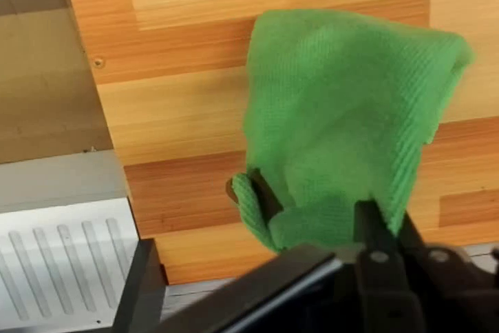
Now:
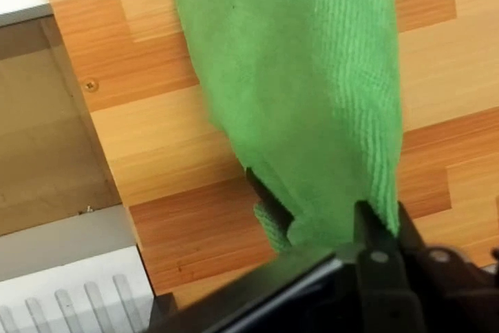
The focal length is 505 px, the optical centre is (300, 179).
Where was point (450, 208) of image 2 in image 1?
hidden
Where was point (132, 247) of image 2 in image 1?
[123, 198]
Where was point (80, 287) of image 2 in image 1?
[78, 224]
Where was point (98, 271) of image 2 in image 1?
[94, 213]
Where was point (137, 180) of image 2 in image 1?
[132, 145]
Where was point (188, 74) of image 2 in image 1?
[183, 63]
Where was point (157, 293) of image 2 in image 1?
[141, 237]
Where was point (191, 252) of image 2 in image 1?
[173, 208]
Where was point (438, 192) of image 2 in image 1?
hidden
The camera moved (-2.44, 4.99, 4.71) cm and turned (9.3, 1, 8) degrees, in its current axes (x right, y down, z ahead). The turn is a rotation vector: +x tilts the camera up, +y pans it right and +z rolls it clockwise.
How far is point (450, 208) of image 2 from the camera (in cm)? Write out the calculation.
In image 1: hidden, so can't triangulate
Depth by eye ≈ 33.8 cm
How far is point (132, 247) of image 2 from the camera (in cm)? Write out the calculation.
In image 1: (123, 198)
Lens distortion: small
With the camera's turn undone = (123, 198) rotated by (-9.3, -1, -8) degrees = (119, 308)
Disparity in y = 308 - 247 = 61 px
Pixels from centre = 308 - 179 = 129 px
Depth = (focal length * move down - pixels from centre * move ahead) / disparity = (505 * 4.99 - 129 * 4.71) / 61 = (2519.95 - 607.59) / 61 = 1912.36 / 61 = 31.4 cm
